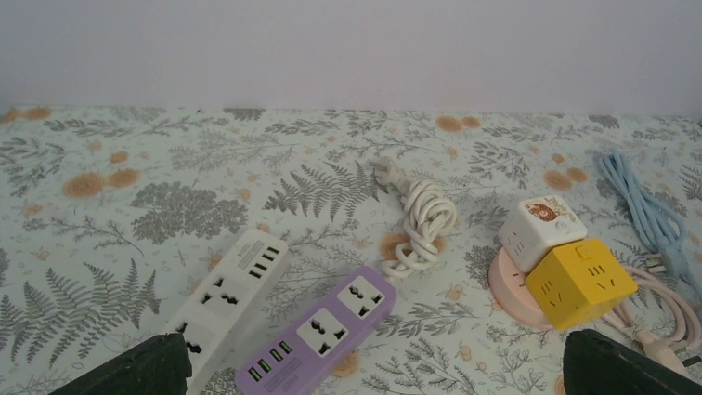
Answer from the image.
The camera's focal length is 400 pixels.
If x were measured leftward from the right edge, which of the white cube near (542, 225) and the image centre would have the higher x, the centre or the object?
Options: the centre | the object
the centre
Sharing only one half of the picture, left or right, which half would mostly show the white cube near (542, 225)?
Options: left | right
right
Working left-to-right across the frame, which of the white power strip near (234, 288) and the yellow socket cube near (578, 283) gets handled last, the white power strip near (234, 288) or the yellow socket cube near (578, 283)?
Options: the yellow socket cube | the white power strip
the yellow socket cube
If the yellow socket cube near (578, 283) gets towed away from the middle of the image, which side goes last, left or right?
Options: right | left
left
